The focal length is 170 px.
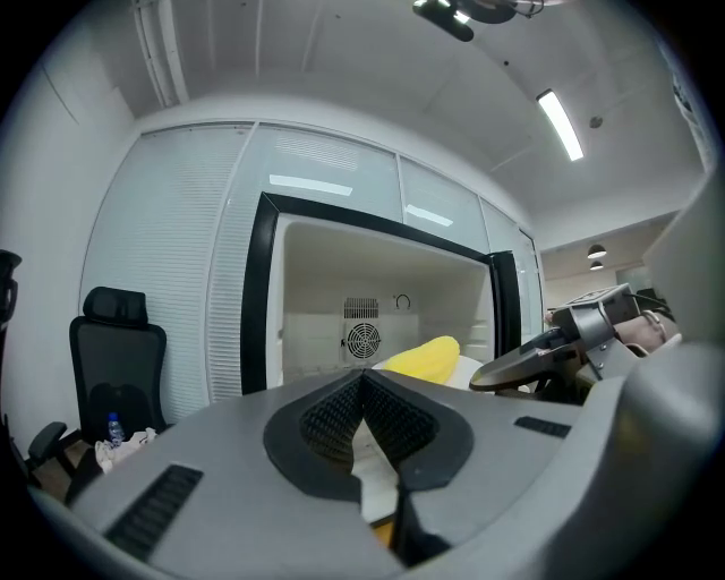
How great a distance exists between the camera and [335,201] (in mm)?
934

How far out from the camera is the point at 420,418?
60 millimetres

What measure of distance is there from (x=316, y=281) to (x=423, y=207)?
3.819ft

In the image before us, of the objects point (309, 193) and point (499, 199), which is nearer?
point (309, 193)

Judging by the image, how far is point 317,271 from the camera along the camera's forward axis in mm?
288

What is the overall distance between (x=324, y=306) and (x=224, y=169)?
1083mm

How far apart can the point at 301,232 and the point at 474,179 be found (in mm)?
2403

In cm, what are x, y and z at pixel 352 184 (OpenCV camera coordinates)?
(-6.4, -66.3, 99.7)

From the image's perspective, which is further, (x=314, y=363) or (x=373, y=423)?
(x=314, y=363)

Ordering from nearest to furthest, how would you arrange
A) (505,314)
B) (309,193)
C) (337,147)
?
1. (505,314)
2. (309,193)
3. (337,147)

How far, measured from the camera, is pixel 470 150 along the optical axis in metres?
1.62

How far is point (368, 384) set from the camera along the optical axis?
0.10m

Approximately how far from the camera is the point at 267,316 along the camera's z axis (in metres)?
0.12

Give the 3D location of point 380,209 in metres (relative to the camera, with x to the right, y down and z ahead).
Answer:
(0.111, -0.504, 1.038)

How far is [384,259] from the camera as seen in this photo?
25.1 centimetres

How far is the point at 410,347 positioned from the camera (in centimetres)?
42.9

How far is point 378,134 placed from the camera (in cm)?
117.9

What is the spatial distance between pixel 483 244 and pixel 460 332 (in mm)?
1560

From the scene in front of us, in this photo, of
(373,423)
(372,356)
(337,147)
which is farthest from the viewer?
(337,147)

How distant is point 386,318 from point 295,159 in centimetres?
110.7

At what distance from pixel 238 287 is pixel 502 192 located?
332.3 centimetres

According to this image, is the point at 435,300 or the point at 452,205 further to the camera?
the point at 452,205

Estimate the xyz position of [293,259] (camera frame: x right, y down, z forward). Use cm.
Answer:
(-9.3, -3.7, 21.9)
